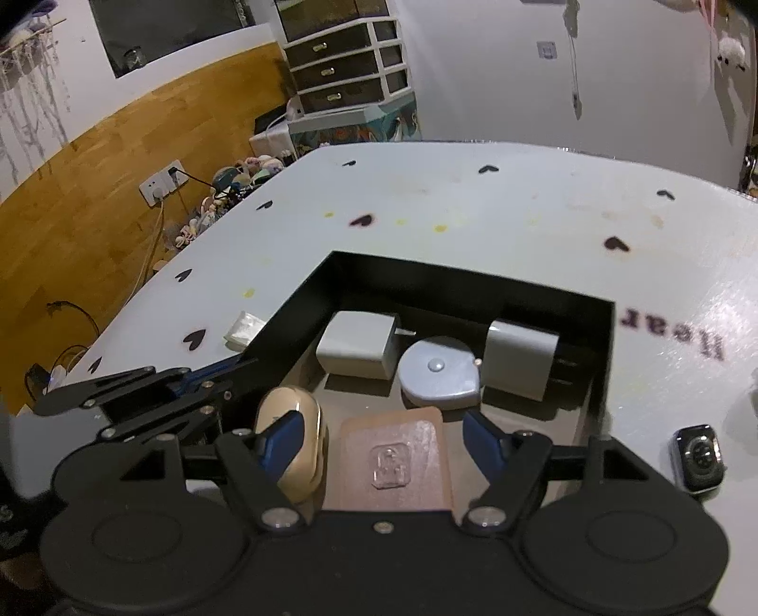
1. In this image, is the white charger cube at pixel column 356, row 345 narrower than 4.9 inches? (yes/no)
Yes.
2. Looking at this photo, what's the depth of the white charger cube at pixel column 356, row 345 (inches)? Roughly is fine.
Roughly 9 inches.
